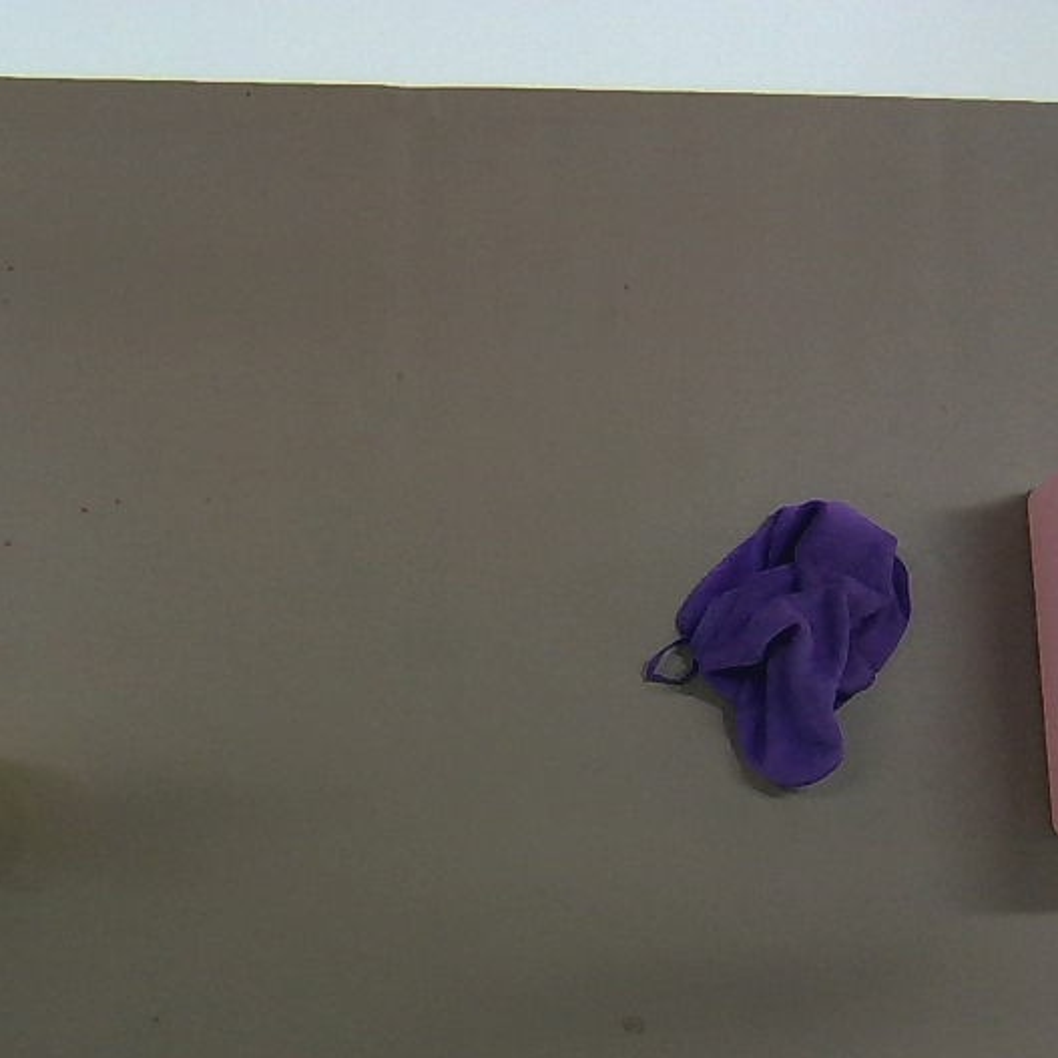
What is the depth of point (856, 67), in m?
0.890
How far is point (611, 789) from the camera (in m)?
0.847
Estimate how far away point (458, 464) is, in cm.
86.9
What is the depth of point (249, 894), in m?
0.841
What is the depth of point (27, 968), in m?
0.842
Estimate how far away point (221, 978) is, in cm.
83.9
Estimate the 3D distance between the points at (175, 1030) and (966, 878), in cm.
49.7
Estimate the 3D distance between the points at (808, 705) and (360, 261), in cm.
39.6
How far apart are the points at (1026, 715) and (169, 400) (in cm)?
57.3
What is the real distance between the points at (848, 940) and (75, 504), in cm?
55.3
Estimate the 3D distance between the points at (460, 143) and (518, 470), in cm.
21.6
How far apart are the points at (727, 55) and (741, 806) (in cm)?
48.8
